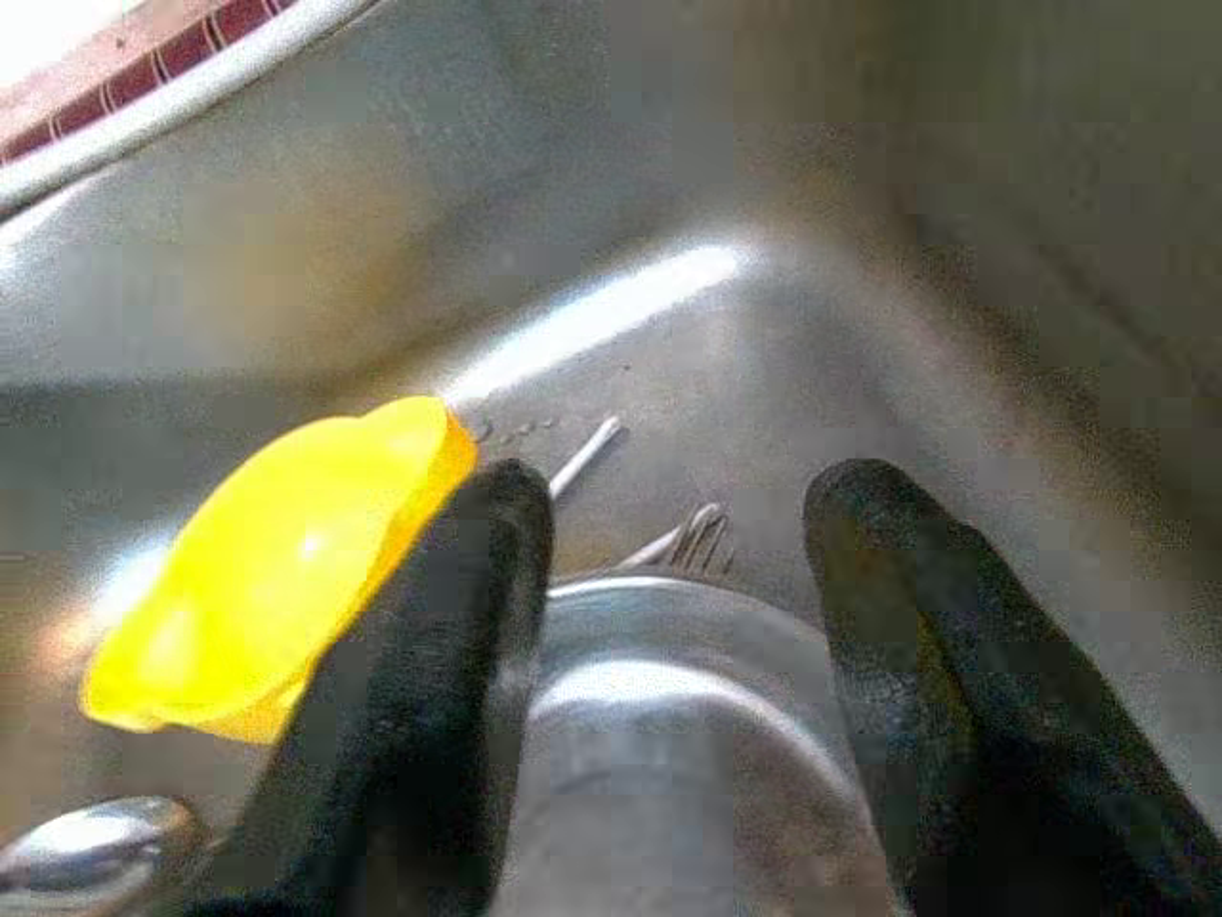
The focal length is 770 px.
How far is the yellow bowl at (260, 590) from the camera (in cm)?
22.9
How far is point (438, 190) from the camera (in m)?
0.250
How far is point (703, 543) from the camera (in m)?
0.243
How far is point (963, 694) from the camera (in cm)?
6.2
